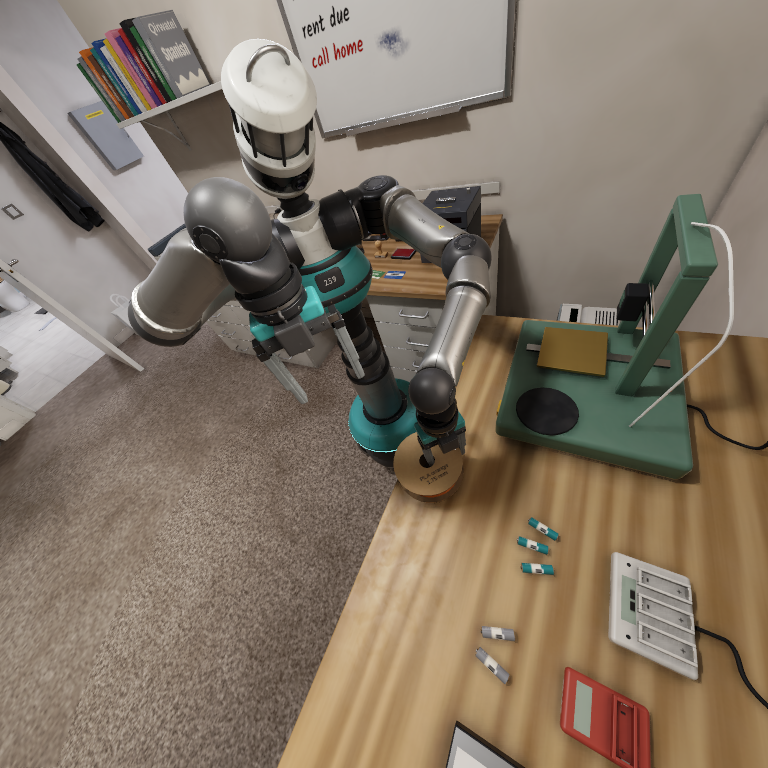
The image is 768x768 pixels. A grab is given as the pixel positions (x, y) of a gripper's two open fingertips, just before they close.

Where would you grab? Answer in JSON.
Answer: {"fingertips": [[484, 676], [497, 650]]}

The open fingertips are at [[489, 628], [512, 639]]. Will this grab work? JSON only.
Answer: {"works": false, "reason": "too_narrow"}

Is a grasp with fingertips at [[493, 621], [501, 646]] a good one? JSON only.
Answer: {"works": true}

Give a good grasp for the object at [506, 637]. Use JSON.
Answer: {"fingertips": [[495, 618], [500, 649]]}

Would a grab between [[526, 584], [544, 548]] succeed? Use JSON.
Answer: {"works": false, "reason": "slips"}

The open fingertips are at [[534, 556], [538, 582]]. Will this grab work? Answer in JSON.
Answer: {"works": true}

